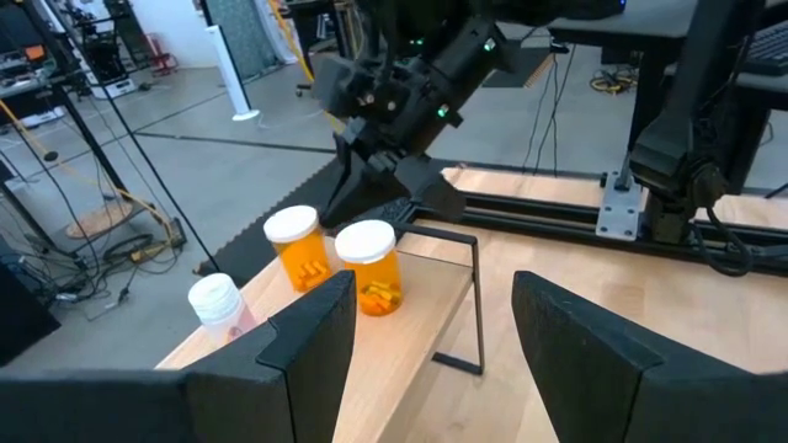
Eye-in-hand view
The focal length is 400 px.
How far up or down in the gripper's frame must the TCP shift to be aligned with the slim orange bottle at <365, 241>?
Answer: Down by 5.5 centimetres
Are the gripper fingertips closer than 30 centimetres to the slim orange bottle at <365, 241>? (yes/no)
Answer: Yes
